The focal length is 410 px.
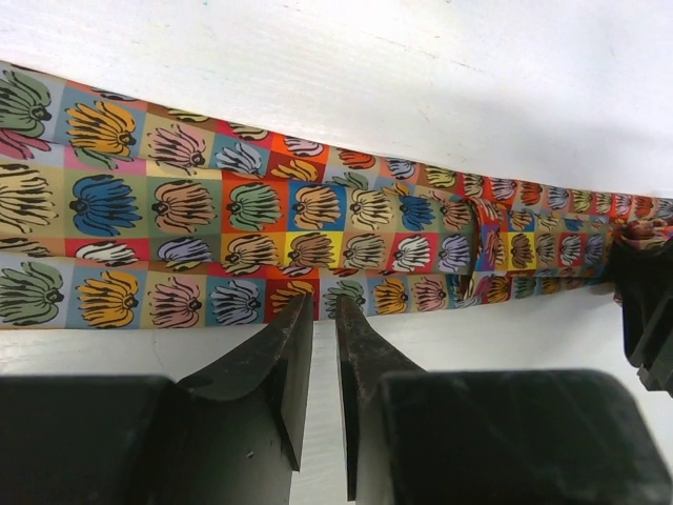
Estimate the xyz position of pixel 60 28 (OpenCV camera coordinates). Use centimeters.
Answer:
(-8.3, -6.8, 12.1)

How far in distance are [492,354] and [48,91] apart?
0.226 metres

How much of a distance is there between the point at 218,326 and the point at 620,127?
26.9 cm

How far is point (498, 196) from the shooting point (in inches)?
7.98

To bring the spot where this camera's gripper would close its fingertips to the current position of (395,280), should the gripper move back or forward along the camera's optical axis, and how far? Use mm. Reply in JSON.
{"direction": "forward", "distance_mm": 27}

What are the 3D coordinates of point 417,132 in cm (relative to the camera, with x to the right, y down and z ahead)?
(3.6, -5.7, 18.6)

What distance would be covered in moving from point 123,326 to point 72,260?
1.03 inches

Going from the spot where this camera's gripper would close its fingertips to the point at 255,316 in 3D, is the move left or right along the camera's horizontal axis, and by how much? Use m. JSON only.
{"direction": "left", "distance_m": 0.025}

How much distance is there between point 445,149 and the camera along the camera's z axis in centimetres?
19.4

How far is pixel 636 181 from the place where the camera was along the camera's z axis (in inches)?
10.73

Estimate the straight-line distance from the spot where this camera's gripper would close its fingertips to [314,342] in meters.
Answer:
0.033

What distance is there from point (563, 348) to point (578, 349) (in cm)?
1.7

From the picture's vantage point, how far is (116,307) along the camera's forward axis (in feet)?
0.427

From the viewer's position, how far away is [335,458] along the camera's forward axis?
189 millimetres

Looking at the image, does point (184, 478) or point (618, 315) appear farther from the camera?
point (618, 315)

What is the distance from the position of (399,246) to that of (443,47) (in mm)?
96

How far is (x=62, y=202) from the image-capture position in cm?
11.7

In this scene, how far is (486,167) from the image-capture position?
0.208 m

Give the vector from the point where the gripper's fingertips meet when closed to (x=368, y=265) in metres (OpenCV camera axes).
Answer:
(0.018, -0.013, 0.016)

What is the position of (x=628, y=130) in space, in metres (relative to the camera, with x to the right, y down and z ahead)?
(0.185, -0.082, 0.261)

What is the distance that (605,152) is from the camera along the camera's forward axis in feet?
0.828

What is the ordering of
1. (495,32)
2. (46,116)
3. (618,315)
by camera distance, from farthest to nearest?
(618,315) > (495,32) > (46,116)

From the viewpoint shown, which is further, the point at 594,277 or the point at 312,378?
the point at 594,277

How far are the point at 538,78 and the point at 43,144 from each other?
8.87 inches

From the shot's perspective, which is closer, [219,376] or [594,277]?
[219,376]

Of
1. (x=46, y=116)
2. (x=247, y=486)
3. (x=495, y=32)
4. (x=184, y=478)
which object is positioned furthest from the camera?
(x=495, y=32)

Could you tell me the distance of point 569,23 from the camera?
0.223 metres
